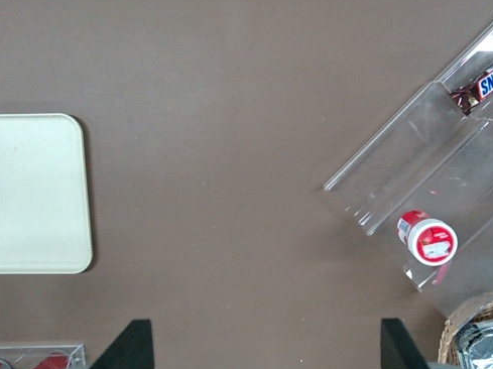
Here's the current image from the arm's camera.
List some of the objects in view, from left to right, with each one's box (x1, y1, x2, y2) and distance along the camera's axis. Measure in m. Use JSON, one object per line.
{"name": "clear plastic bin", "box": [325, 83, 477, 235], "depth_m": 0.598}
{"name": "red white container", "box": [397, 211, 458, 266], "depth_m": 0.419}

